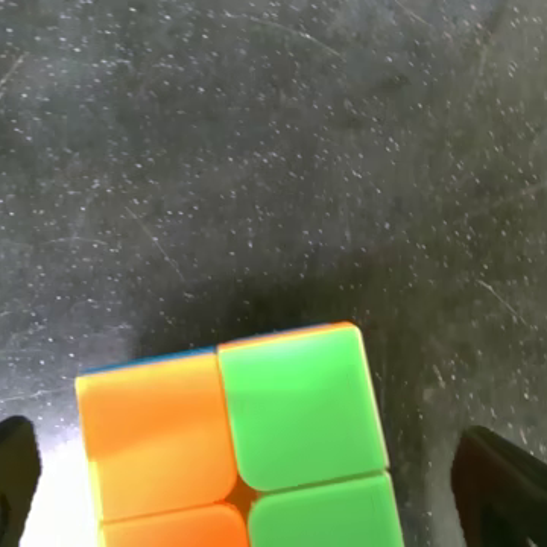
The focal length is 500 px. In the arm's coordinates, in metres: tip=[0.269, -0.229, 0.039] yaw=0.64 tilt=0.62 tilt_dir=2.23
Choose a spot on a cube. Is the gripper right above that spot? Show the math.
Cube: pixel (236, 441)
Where the gripper would land: (248, 431)
Offset right in the image ≈ -0.002 m
Offset up in the image ≈ 0.001 m
Image right, in the arm's axes = (cos(yaw), sin(yaw)) = (cos(0.64), sin(0.64)) = (0.802, 0.597)
Image up, in the arm's axes = (-sin(yaw), cos(yaw)) = (-0.597, 0.802)
Move = offset right · image right + offset up · image up = -0.002 · (0.802, 0.597) + 0.001 · (-0.597, 0.802) = (-0.002, 0.000) m
New position = tip + move = (0.269, -0.229) + (-0.002, 0.000) = (0.267, -0.229) m
Length of the move = √((-0.002)² + 0.000²) = 0.002 m
Lined up (within 0.02 m)? 0.002 < 0.02, so yes
